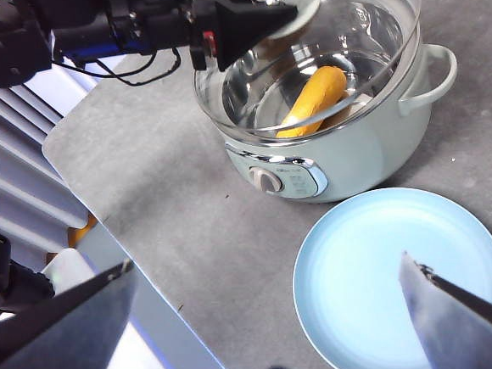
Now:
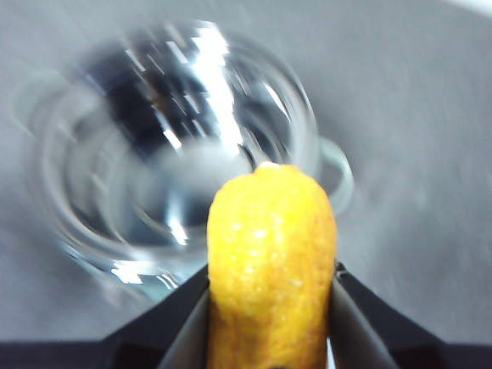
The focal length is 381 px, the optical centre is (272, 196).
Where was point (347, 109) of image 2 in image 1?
[478, 45]
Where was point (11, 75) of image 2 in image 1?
hidden
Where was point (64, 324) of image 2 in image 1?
[228, 227]
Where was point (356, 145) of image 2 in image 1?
[488, 75]
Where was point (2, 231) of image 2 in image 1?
[193, 168]
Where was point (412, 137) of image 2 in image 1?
out of view
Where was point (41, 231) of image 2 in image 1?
[217, 166]
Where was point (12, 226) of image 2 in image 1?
[199, 164]
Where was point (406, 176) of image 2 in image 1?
out of view
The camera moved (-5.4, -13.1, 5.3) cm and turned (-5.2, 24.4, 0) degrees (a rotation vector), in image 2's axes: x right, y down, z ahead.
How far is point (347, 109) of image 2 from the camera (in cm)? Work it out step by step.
Same point in image 1: (478, 45)
Lens distortion: small
With the camera's turn undone = (478, 45) rotated by (5.2, -24.4, 0) degrees = (302, 24)
Shift in y = 24 - 109 = -85 px
Pixels from centre = 24 - 196 = -172 px
Depth = (focal length × move down - pixels from centre × move ahead) / shift = (381 × (-13.1) - (-172) × 5.3) / (-85) = (-4991.1 - (-911.6)) / (-85) = -4079.5 / (-85) = 48.0 cm
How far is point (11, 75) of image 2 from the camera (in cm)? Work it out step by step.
Same point in image 1: hidden, so can't triangulate
Depth ≈ 51.2 cm
